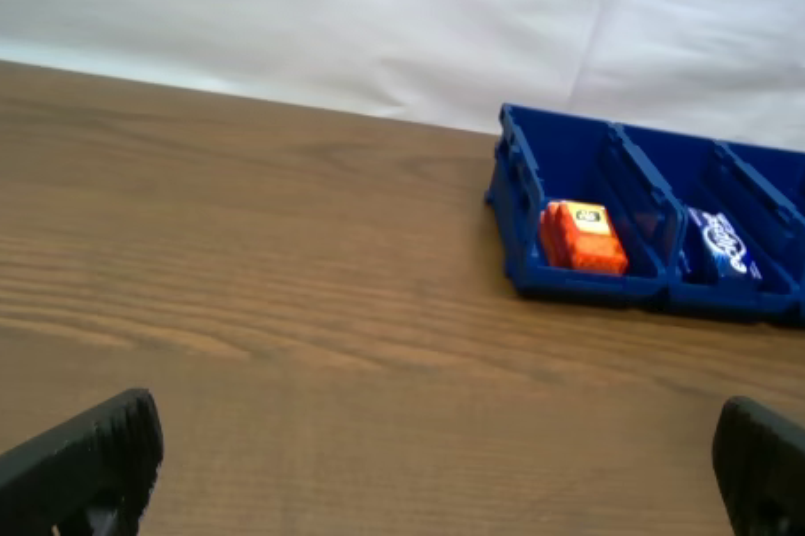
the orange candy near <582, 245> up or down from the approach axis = down
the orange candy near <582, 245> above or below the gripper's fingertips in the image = above
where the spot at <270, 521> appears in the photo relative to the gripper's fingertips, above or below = below
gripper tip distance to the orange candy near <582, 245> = 0.309 m
